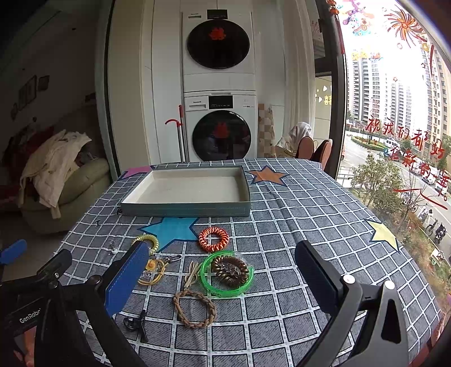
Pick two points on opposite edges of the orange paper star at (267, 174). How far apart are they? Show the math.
Actual size ≈ 10.7 cm
Opposite edges: (252, 174), (285, 176)
Apparent size = √((285 − 252)² + (176 − 174)²) = 33 px
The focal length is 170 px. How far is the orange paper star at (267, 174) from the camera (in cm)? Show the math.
Depth = focal length × actual size / apparent size = 170 × 10.7 / 33 = 55.1 cm
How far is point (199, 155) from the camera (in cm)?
146.9
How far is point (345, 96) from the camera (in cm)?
82.7
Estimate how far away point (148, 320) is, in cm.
16.1
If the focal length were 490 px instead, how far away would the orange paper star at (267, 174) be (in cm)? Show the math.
Depth = focal length × actual size / apparent size = 490 × 10.7 / 33 = 158.9 cm
